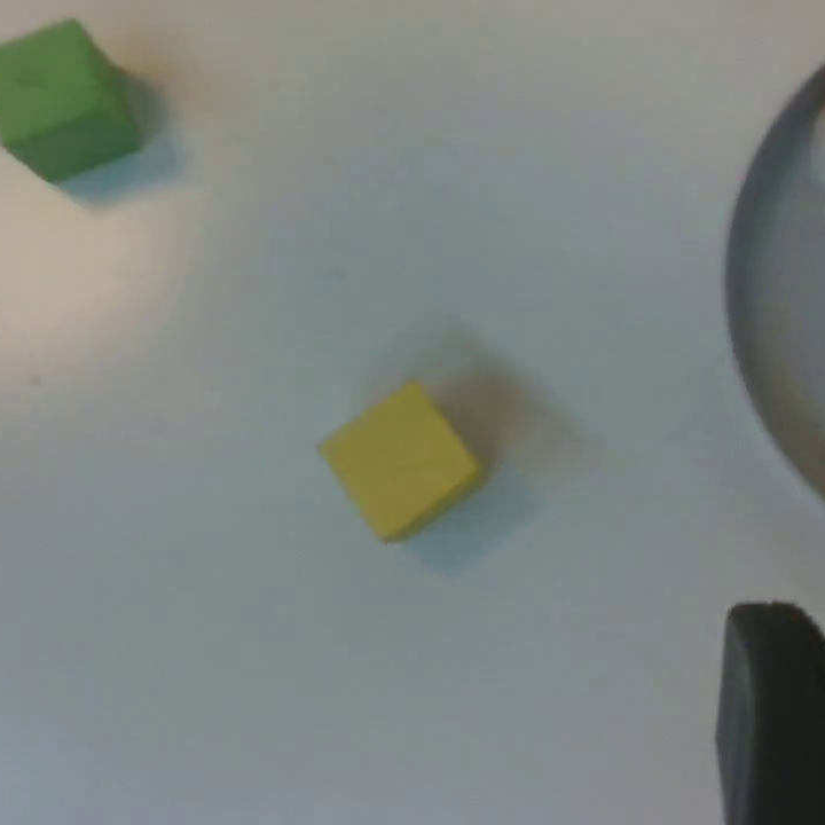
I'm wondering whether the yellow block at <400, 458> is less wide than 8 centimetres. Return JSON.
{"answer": true}
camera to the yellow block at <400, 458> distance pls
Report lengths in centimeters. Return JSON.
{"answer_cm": 30.1}
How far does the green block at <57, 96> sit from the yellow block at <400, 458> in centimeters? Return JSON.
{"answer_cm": 15.8}
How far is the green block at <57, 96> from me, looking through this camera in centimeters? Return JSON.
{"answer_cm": 32.6}
